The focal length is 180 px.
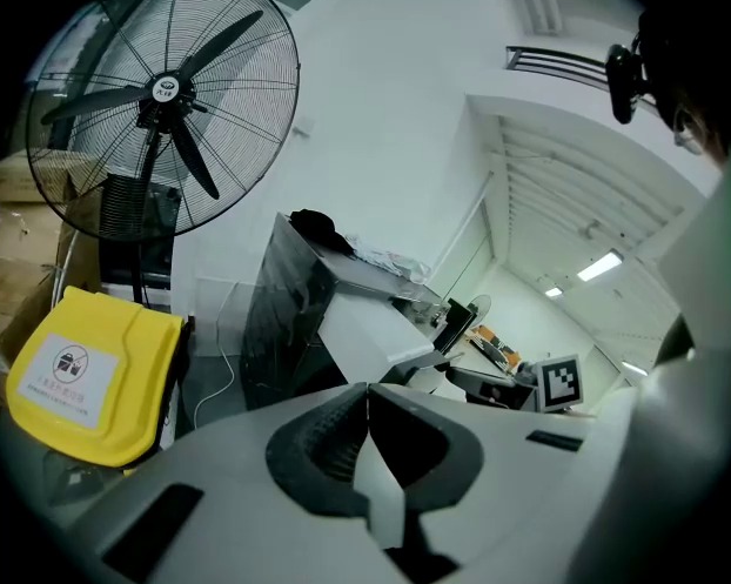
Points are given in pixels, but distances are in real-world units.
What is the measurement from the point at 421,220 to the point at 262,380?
160.6 cm

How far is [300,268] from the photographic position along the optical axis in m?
0.374

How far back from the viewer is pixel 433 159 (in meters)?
1.167

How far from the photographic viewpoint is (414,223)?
57.65 inches

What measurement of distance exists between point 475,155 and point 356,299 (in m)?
2.187

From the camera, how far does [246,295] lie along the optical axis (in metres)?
0.713

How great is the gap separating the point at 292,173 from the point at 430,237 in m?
1.441

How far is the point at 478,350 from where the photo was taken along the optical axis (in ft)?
13.413

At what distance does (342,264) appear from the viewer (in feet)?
1.227

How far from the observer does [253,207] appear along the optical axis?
28.28 inches

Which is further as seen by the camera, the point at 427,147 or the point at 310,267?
the point at 427,147

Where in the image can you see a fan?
(167, 91)

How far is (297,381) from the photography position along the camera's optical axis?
1.191ft

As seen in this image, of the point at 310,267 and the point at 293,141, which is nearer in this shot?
the point at 310,267

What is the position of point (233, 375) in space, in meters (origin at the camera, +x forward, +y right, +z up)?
(0.761, -0.702, -0.440)

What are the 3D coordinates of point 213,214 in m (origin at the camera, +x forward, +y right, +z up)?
(0.446, -0.492, 0.254)

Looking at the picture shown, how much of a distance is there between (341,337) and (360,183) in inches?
39.64
